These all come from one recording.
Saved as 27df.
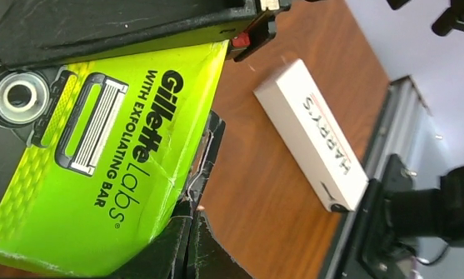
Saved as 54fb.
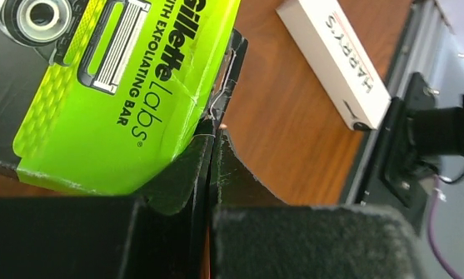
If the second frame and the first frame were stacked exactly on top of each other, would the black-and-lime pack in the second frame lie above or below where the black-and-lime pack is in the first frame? above
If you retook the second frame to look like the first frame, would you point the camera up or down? up
